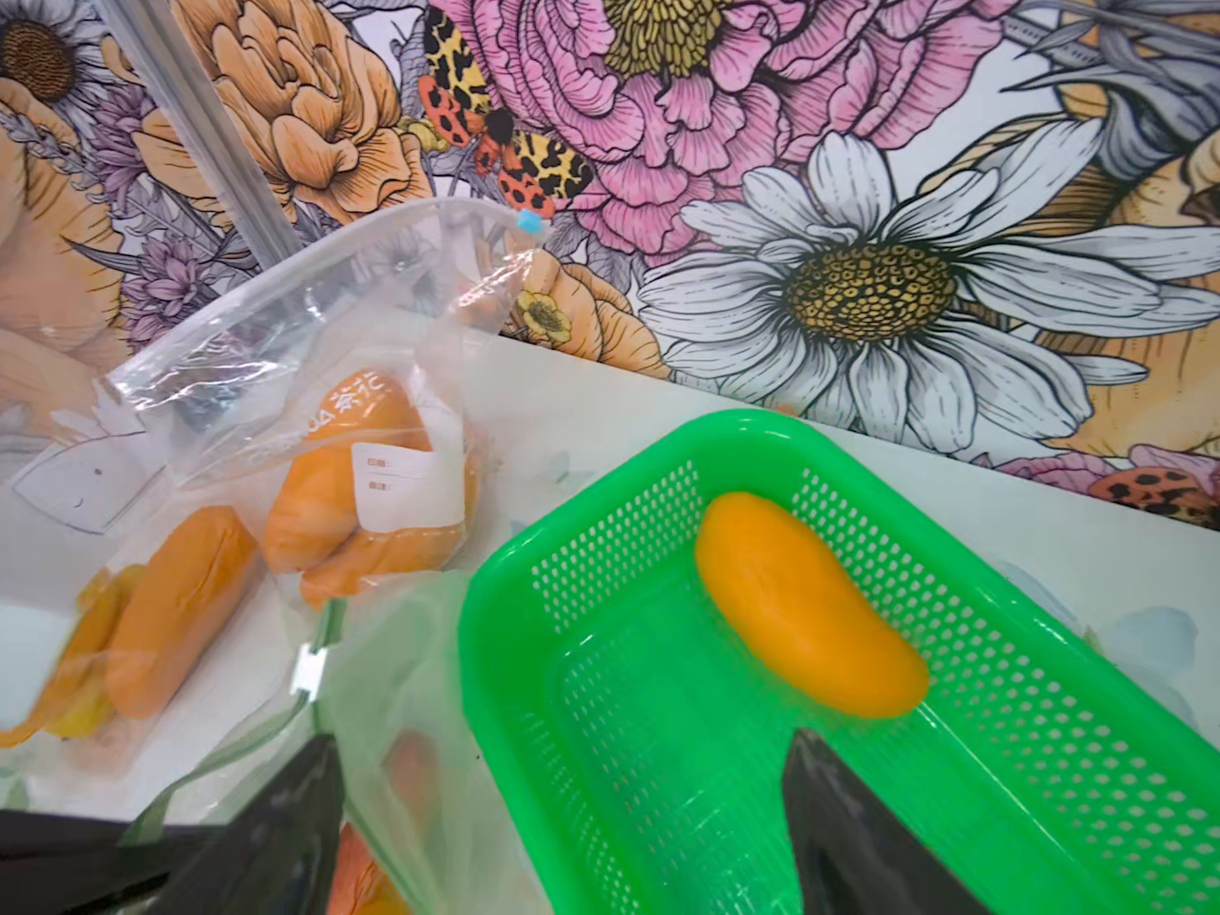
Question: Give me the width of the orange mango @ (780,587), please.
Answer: 7.1 centimeters.

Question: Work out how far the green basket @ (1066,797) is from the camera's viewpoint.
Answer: 28.0 centimeters.

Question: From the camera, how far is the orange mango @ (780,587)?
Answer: 33.1 centimeters.

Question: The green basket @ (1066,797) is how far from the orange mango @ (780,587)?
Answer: 15.7 centimeters.

